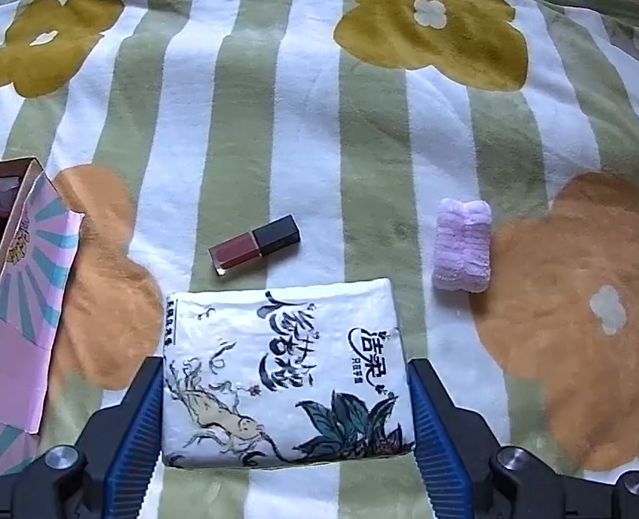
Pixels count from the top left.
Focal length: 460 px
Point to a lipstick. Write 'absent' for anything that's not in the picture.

(x=255, y=245)

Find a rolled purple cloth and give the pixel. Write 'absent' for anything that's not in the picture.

(x=464, y=245)

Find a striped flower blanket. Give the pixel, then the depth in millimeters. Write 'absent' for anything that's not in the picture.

(x=284, y=79), 465 mm

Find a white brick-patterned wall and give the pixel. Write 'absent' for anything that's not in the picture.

absent

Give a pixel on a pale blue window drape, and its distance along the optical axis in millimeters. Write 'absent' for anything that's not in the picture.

absent

